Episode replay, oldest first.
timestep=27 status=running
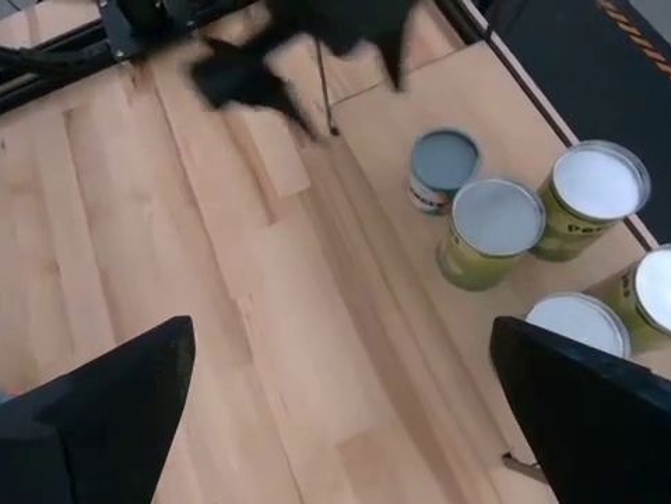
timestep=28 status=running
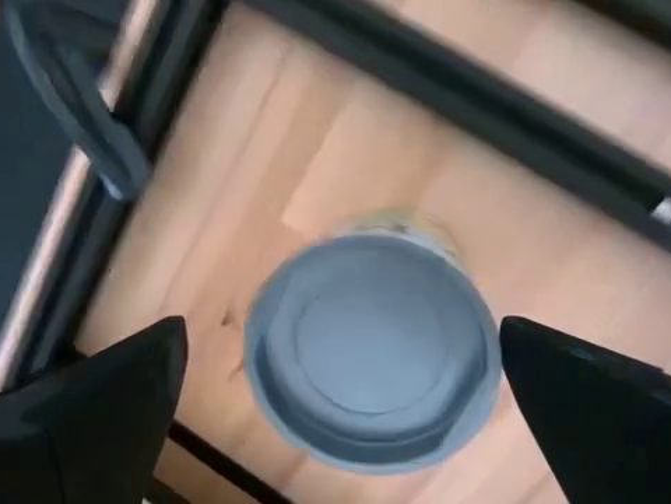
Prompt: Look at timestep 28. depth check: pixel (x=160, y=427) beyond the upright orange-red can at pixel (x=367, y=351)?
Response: no

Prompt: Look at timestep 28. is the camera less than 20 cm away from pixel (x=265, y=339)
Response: yes

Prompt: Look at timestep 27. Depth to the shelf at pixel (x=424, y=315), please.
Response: approx. 47.5 cm

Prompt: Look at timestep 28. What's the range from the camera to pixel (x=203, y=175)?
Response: approx. 21.2 cm

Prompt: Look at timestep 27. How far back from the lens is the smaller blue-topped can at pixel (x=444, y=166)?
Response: approx. 42.4 cm

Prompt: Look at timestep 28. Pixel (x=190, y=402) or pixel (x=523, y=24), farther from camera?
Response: pixel (x=190, y=402)

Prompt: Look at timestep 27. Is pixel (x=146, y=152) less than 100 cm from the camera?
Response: yes

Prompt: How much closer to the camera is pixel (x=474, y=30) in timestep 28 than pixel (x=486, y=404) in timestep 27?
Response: 22.8 cm

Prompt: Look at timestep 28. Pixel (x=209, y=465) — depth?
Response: approx. 23.9 cm

